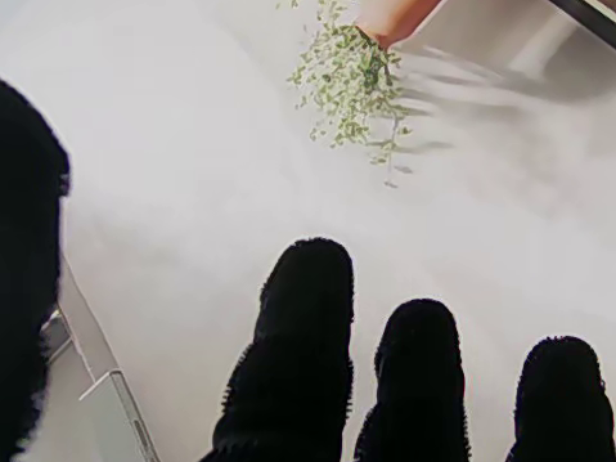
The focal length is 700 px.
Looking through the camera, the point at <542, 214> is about 65.5 cm away.
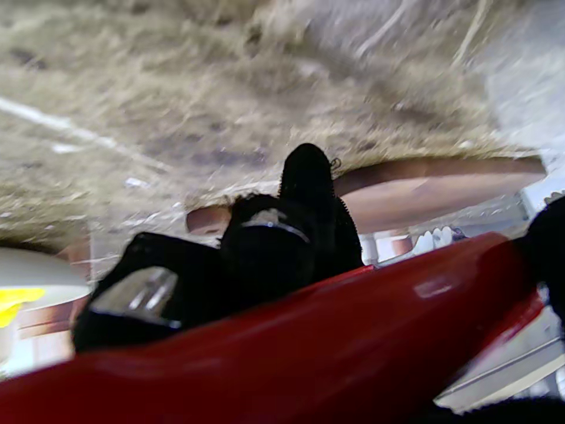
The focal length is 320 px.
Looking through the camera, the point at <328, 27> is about 9.5 cm away.
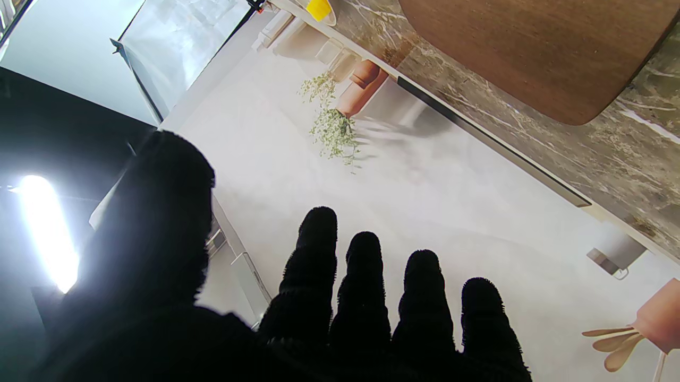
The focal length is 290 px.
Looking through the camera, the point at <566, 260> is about 52.4 cm away.
